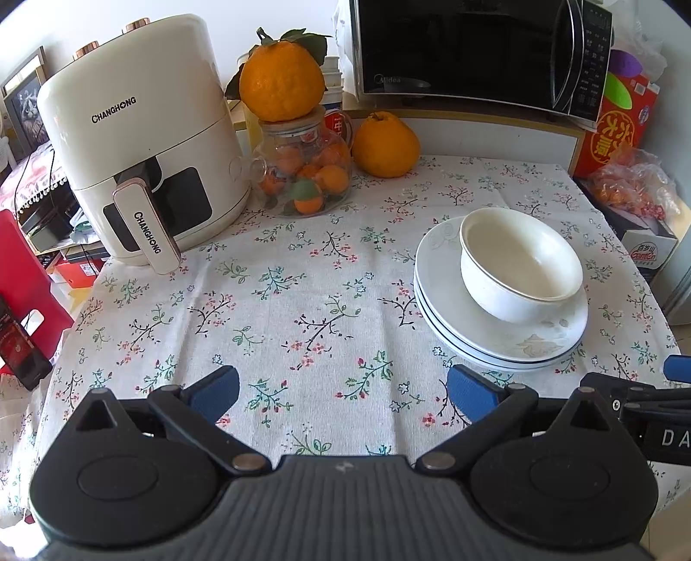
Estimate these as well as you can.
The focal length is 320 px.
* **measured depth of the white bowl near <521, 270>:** 267 mm
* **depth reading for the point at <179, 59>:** 238 mm
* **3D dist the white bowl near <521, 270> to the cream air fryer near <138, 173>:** 380 mm
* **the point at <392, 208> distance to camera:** 401 mm
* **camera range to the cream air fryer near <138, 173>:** 254 mm
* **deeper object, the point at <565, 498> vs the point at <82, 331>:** The point at <82, 331>
